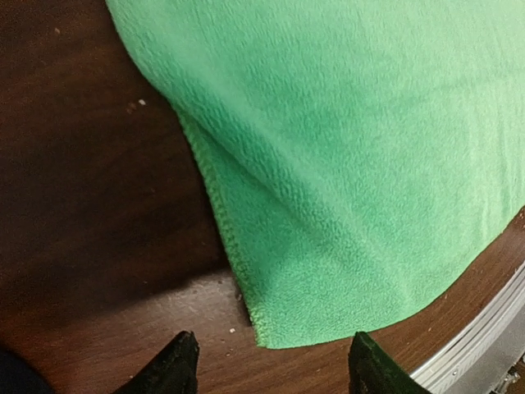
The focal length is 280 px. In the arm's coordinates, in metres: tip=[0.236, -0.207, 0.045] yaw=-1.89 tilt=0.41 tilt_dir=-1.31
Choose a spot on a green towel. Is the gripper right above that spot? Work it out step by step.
Green towel: pixel (354, 127)
Spot straight below the gripper: (246, 301)
Error right in the picture: about 0.055 m
Error up in the picture: about 0.082 m
Picture right, in the arm's axes = (cos(yaw), sin(yaw)) = (cos(-1.89), sin(-1.89)) = (-0.314, -0.949)
Picture up, in the arm's axes = (-sin(yaw), cos(yaw)) = (0.949, -0.314)
Move = error right * picture right + error up * picture up = 0.055 * (-0.314, -0.949) + 0.082 * (0.949, -0.314) = (0.061, -0.078) m
Goal = tip + move = (0.236, -0.207) + (0.061, -0.078) = (0.297, -0.285) m
Length of the move = sqrt(0.061^2 + (-0.078)^2) = 0.099 m
Lined up (within 0.02 m)? 0.099 >= 0.02, so no
